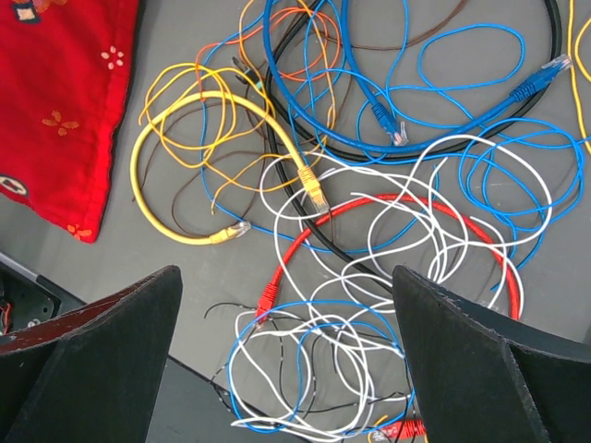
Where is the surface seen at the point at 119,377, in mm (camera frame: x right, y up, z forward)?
(-46, -40, 94)

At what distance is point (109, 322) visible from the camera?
89mm

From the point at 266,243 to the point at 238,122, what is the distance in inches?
4.96

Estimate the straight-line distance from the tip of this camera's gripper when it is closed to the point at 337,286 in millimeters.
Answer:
187

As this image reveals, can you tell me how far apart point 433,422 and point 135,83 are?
0.431 meters

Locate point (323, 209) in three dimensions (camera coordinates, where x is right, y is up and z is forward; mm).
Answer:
(25, 14, 325)

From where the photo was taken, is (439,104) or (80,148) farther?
(80,148)

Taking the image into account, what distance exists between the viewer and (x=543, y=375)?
61 mm

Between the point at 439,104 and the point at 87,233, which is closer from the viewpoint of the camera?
the point at 439,104

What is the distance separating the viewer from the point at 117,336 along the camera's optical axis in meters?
0.093

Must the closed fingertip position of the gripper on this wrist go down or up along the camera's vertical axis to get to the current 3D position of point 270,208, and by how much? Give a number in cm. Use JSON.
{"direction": "up", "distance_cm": 3.5}

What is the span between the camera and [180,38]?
0.391 metres

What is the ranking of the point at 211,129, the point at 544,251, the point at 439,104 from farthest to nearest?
the point at 211,129
the point at 439,104
the point at 544,251

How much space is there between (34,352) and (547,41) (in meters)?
0.379

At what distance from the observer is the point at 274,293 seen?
0.337 meters

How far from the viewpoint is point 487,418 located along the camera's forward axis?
0.078 metres

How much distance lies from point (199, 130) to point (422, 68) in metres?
0.225

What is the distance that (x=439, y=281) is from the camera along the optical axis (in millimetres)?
299

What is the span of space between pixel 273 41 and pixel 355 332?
286 mm

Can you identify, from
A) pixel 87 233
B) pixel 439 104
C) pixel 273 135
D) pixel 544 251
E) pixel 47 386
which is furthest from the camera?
pixel 87 233

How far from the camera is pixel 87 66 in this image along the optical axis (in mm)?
373

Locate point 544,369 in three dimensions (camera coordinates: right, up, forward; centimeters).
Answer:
(4.2, -2.5, 6.0)

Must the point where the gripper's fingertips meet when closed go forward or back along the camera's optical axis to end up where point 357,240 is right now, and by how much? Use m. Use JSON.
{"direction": "forward", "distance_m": 0.176}

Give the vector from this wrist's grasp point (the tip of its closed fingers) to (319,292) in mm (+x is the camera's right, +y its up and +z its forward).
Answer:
(26, -42, 184)

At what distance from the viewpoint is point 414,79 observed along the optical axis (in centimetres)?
31.9

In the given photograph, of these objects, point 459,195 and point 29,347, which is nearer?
point 29,347

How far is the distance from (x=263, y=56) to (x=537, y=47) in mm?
241
